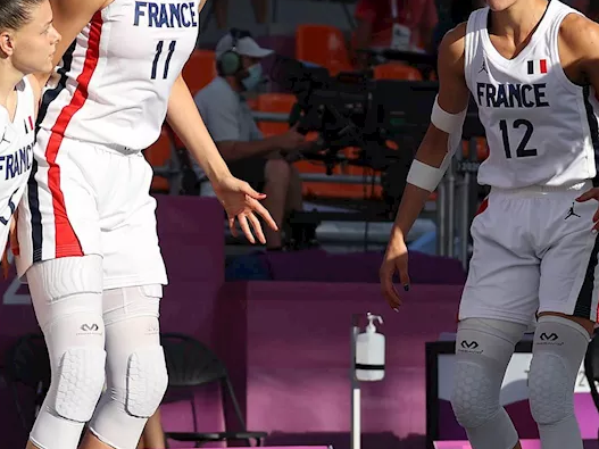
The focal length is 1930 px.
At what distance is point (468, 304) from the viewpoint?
6513 mm

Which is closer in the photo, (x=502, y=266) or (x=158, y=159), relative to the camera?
(x=502, y=266)

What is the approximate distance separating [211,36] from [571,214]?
10637mm

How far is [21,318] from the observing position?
408 inches

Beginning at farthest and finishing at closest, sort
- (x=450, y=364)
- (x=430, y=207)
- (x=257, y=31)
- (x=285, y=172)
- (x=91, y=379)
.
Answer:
(x=257, y=31) > (x=430, y=207) > (x=285, y=172) > (x=450, y=364) > (x=91, y=379)

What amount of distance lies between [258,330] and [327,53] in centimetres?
617

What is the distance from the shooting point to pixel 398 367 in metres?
11.1

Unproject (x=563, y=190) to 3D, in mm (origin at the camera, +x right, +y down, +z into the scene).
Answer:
(876, -113, 6377)

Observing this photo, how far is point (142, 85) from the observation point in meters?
6.11

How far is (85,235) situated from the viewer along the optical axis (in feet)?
19.6

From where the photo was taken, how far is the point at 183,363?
1015cm

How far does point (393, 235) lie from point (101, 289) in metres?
1.21

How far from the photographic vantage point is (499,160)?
6.50 meters

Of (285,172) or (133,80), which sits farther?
(285,172)

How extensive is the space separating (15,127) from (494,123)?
1771 mm

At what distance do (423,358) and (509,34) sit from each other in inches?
196

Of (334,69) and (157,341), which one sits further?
(334,69)

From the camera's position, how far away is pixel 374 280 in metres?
11.3

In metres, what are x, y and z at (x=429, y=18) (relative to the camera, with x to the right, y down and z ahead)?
(1.04, -1.65, 15.40)

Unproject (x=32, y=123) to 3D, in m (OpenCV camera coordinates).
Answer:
(-0.78, -0.29, 5.63)

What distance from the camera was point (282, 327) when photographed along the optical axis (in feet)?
35.4

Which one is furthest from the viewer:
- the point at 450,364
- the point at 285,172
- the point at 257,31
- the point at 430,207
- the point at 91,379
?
the point at 257,31

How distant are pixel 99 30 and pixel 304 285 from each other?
4.98 metres
